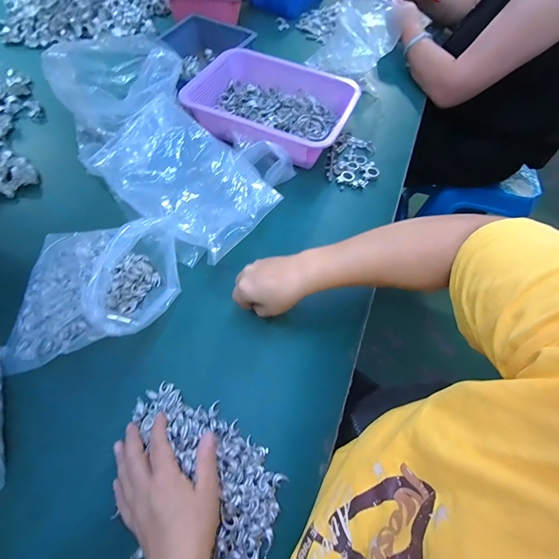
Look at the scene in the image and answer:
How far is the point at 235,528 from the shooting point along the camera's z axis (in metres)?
0.31

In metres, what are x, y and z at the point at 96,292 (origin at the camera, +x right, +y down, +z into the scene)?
(-0.253, 0.018, 0.415)

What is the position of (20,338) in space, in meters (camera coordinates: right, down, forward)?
(-0.344, 0.078, 0.398)

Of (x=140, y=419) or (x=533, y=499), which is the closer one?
(x=533, y=499)

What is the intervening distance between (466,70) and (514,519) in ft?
2.69

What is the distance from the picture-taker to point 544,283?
202mm

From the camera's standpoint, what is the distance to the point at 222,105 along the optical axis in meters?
0.61

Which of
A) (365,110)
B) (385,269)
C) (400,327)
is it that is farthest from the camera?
(400,327)

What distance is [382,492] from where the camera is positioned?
8.87 inches

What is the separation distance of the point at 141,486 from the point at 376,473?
22.4 cm

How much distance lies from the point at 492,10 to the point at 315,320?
96.2 cm

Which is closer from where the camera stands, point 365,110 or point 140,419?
point 140,419

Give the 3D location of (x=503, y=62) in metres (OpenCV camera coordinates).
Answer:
(0.474, -0.460, 0.635)

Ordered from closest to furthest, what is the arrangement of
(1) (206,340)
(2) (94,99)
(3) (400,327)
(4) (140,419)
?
(4) (140,419), (1) (206,340), (2) (94,99), (3) (400,327)

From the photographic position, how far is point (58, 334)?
402 millimetres

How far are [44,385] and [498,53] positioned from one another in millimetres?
992

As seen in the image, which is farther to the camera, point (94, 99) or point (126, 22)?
point (126, 22)

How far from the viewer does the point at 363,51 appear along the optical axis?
0.67 metres

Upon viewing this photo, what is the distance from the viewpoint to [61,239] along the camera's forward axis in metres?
0.45

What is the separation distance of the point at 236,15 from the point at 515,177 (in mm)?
946

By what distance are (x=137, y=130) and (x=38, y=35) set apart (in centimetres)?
48.4

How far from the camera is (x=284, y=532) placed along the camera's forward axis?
32.3 cm

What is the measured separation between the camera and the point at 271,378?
0.42 m
